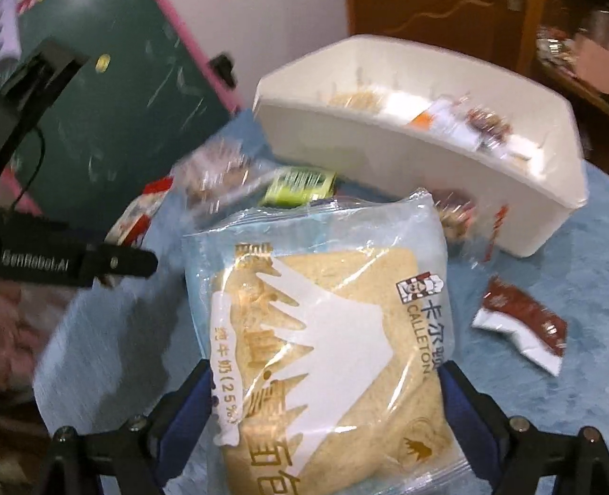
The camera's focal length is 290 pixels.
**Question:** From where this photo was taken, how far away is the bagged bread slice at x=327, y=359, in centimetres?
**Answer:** about 10.4 centimetres

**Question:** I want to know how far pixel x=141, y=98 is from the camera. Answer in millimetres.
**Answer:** about 485 millimetres

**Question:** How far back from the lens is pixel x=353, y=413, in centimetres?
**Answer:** about 9.2 centimetres

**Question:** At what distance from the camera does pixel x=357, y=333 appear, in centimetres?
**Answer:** about 10.8 centimetres

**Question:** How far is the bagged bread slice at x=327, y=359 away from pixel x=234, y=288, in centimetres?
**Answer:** about 4.8 centimetres

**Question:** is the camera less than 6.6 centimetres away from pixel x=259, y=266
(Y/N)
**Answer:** N

